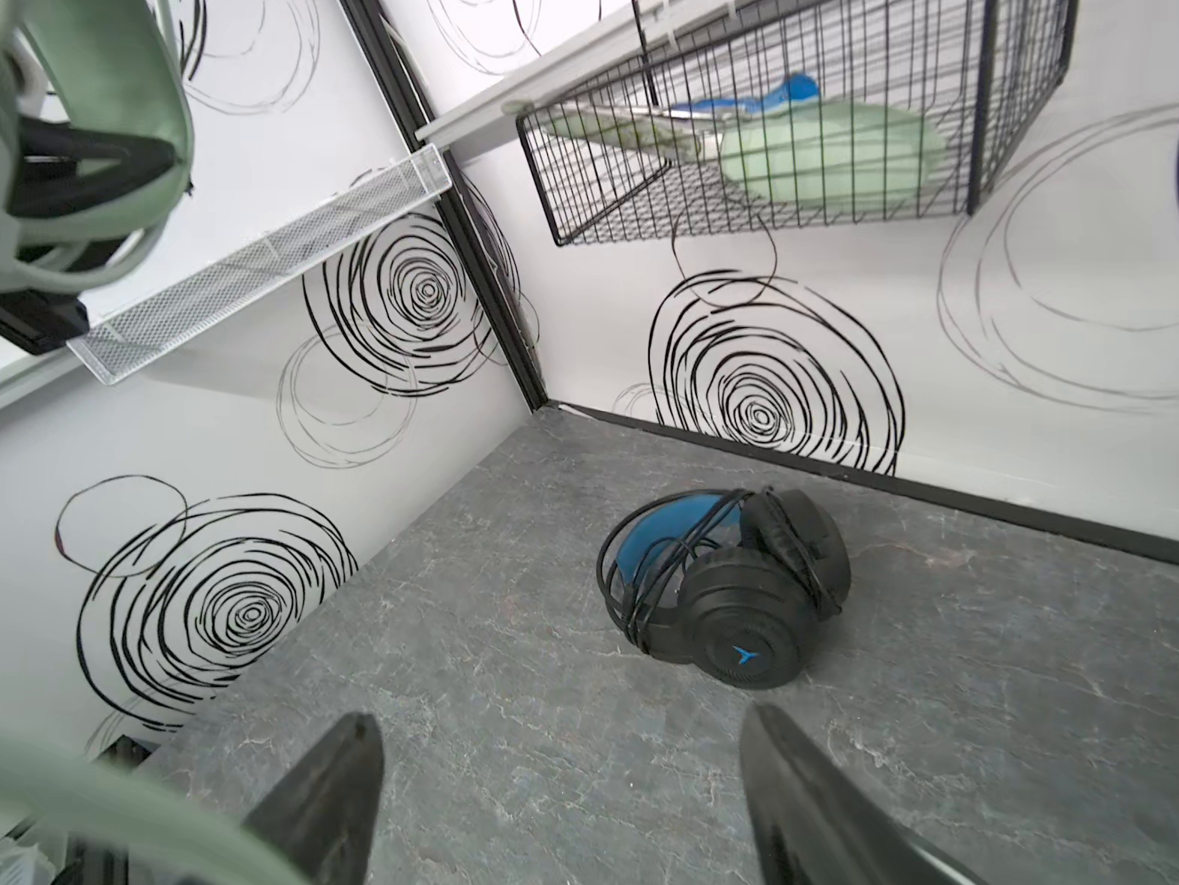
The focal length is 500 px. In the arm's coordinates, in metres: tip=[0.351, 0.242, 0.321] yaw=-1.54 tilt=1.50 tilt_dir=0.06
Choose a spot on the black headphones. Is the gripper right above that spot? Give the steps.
Black headphones: pixel (727, 589)
Going straight down, the gripper lands: below the image
Gap right in the image ≈ 0.054 m
Gap up in the image ≈ 0.197 m
Image right, in the arm's axes = (cos(yaw), sin(yaw)) = (cos(-1.54), sin(-1.54)) = (0.031, -1.000)
Image up, in the arm's axes = (-sin(yaw), cos(yaw)) = (1.000, 0.031)
Move = gap right * image right + gap up * image up = 0.054 * (0.031, -1.000) + 0.197 * (1.000, 0.031) = (0.199, -0.048) m
New position = tip + move = (0.351, 0.242) + (0.199, -0.048) = (0.550, 0.194) m
Distance to move = sqrt(0.199^2 + (-0.048)^2) = 0.205 m
Lined up (within 0.02 m)? 0.205 >= 0.02, so no
